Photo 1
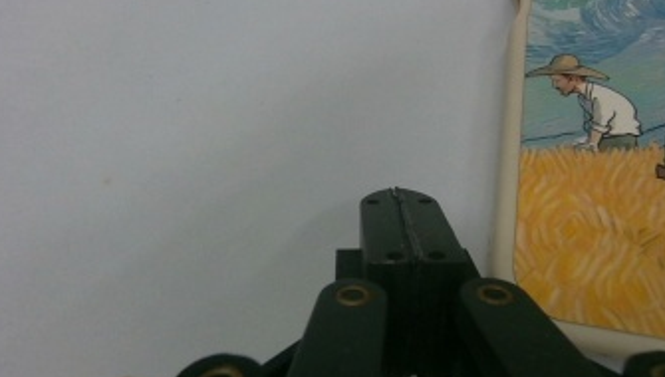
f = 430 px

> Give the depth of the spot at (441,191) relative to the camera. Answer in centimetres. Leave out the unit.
11.9
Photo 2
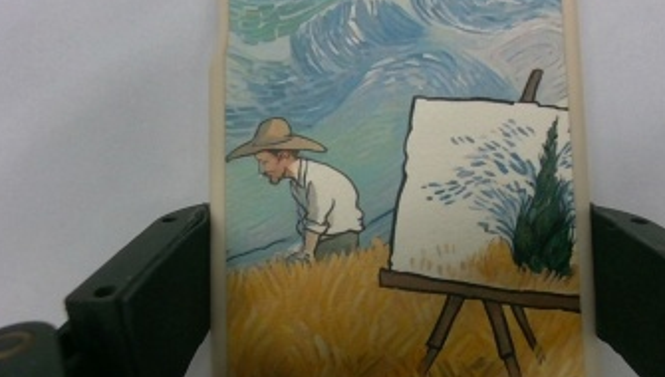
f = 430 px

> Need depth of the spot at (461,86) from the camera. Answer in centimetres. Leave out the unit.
8.5
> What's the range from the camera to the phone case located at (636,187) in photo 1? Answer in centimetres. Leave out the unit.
9.8
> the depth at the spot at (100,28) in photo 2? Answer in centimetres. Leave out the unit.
11.1
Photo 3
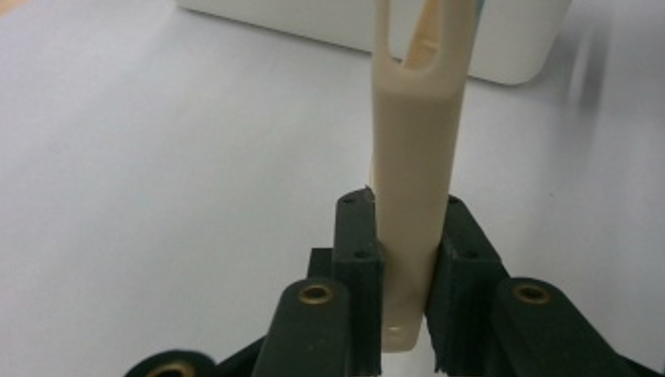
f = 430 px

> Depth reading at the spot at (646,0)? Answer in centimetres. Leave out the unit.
30.2
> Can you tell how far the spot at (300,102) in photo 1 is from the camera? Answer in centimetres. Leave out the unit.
14.0
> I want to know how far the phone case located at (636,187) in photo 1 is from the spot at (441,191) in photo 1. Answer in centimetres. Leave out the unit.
4.7
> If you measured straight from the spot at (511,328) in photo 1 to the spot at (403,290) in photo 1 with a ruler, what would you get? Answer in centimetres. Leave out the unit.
1.9
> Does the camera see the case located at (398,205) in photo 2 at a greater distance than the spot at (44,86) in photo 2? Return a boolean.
false
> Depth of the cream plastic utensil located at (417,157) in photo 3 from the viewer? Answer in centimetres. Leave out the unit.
7.1
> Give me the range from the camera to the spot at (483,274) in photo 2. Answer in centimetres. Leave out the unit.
8.0
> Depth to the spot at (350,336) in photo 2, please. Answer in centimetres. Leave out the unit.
7.9
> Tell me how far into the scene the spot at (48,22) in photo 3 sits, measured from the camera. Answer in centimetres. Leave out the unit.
33.4
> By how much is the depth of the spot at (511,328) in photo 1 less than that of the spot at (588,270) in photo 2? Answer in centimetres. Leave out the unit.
2.2
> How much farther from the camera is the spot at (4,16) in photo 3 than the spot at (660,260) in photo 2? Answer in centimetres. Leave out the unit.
27.9
